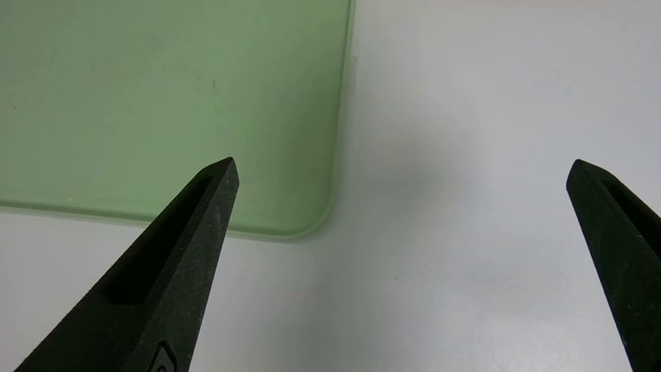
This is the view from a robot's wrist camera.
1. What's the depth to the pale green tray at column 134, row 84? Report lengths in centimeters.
Maybe 36.7 cm.
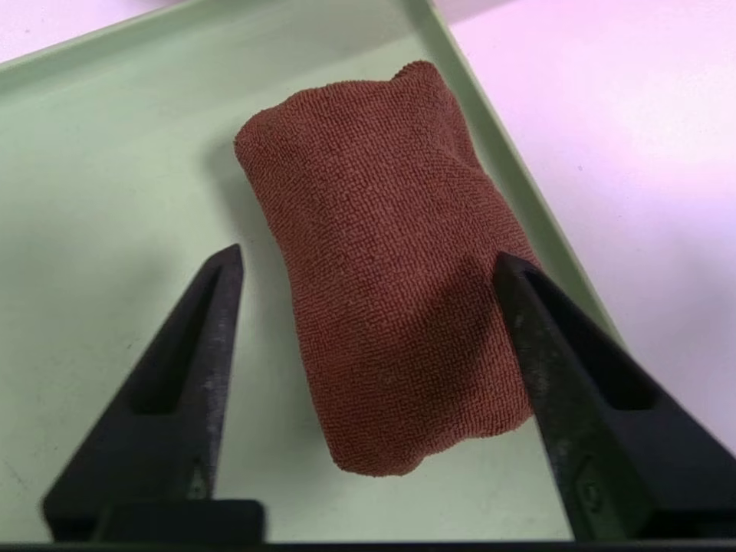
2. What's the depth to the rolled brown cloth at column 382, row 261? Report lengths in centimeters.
Maybe 13.8 cm.
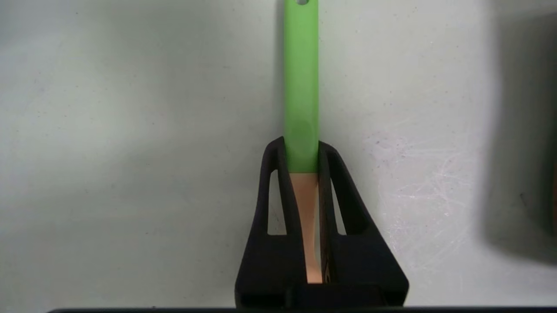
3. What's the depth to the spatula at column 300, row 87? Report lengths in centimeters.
Maybe 10.8 cm.
